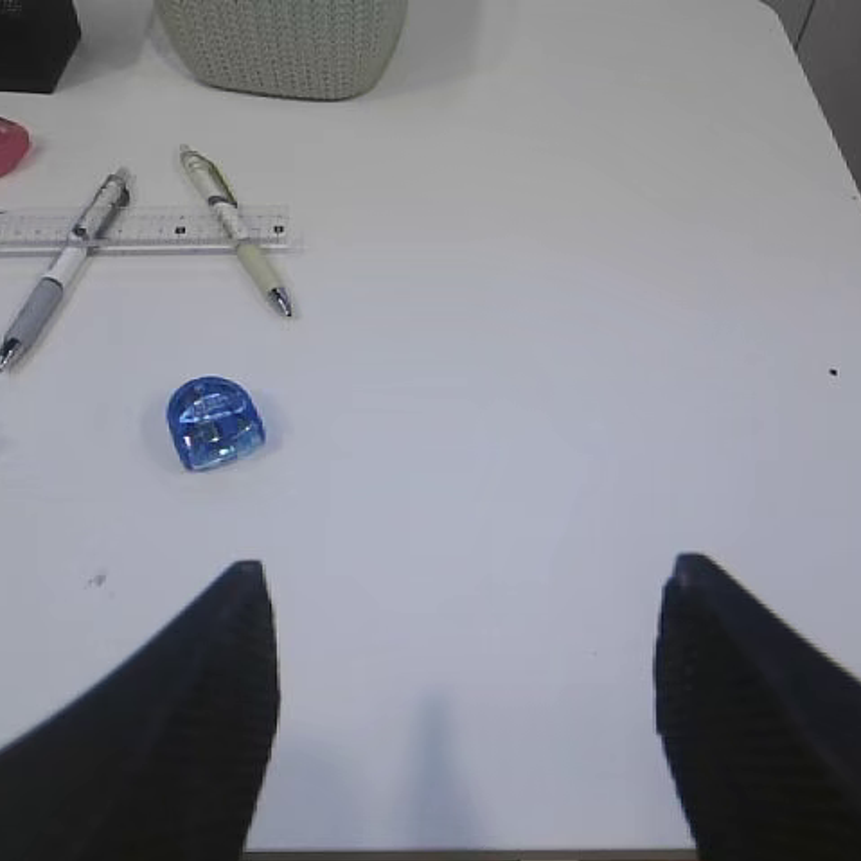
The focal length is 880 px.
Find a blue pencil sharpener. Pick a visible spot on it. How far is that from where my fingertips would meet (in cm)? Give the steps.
Where the fingertips would meet: at (461, 582), depth: about 12.1 cm
Blue pencil sharpener: at (213, 417), depth: about 37.8 cm
Ahead = object depth - fingertip depth = 37.8 - 12.1 = 25.7 cm
Right of the fingertips: about -10.9 cm
Down from the fingertips: about -1.7 cm
Total distance = sqrt(ahead^2 + right^2 + down^2) = sqrt(25.7^2 + (-10.9)^2 + (-1.7)^2) = 28.0 cm
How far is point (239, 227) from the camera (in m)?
0.46
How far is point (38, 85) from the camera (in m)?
0.54
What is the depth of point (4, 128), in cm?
49.4
